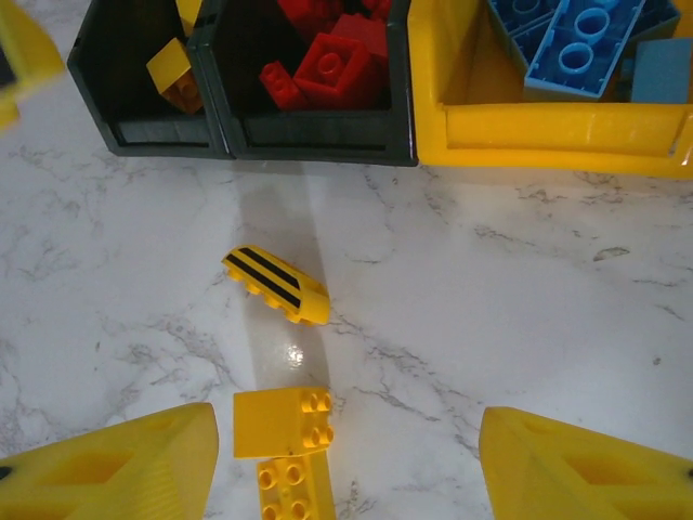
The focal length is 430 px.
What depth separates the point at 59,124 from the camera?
1.374ft

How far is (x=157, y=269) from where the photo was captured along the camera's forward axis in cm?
31.0

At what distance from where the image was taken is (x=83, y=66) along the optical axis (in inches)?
11.18

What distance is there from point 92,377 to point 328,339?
7.53 inches

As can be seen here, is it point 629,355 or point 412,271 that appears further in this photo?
point 412,271

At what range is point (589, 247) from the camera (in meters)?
0.20

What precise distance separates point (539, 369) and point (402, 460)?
7.9 centimetres

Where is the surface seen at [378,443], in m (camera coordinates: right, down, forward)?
(0.016, 0.091, 0.215)

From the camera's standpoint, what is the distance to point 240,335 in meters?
0.27

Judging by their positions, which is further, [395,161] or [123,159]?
[123,159]

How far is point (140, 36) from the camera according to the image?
31.8cm

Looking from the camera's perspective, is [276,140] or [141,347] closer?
[276,140]

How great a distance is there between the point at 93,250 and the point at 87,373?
0.10 meters

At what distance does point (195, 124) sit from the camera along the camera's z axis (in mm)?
267

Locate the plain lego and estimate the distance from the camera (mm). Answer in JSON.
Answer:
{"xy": [284, 425], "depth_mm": 204}

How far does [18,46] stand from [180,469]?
0.14 metres

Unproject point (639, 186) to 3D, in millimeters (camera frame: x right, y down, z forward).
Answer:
(137, -36, 198)

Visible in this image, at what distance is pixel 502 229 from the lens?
0.22m
